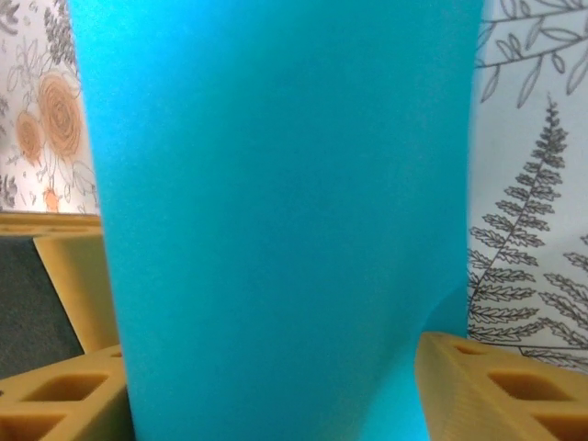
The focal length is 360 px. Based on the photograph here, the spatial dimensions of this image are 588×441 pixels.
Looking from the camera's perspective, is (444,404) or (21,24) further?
(21,24)

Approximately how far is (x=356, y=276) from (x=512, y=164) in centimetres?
4.1

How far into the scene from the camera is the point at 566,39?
6.7 centimetres

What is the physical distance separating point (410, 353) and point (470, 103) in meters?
0.060

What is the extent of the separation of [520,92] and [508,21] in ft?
0.046

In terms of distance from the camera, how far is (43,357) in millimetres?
84

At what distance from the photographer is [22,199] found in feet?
0.750

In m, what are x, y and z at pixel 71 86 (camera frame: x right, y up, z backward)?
(-0.103, 0.062, -0.166)

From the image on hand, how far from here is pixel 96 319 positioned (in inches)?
3.45

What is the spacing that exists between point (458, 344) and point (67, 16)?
19.2 cm

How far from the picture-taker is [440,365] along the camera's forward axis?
3.21 inches

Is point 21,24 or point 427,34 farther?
point 21,24

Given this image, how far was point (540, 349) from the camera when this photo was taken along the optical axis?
0.268ft

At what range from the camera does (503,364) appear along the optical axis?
0.073 metres

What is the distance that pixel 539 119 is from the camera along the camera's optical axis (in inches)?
2.83

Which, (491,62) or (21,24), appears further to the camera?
(21,24)

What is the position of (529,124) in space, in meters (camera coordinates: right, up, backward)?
(0.048, 0.019, -0.073)

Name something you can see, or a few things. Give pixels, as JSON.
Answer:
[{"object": "curved paper", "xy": [286, 212]}]
